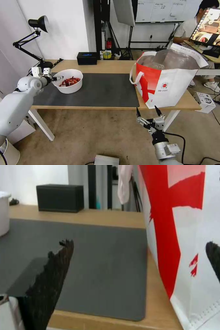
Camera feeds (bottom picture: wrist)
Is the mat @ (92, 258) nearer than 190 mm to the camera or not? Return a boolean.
false
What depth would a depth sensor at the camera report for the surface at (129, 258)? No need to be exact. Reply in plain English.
Relative to the camera, the surface at (129, 258) sits at a depth of 425 mm.
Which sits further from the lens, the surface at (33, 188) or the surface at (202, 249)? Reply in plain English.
Comparing the surface at (33, 188) and the surface at (202, 249), the more distant object is the surface at (33, 188).
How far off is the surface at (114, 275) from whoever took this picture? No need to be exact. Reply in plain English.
Seen from the camera, the surface at (114, 275) lies at a depth of 364 mm.
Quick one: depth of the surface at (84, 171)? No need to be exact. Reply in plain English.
Along the camera's viewing axis, the surface at (84, 171) is 1127 mm out.
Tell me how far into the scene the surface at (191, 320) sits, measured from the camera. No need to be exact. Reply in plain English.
The surface at (191, 320) is at a depth of 229 mm.
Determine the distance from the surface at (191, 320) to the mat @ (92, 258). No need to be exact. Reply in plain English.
The distance from the surface at (191, 320) to the mat @ (92, 258) is 264 mm.
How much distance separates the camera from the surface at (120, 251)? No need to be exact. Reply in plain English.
Seen from the camera, the surface at (120, 251) lies at a depth of 458 mm.
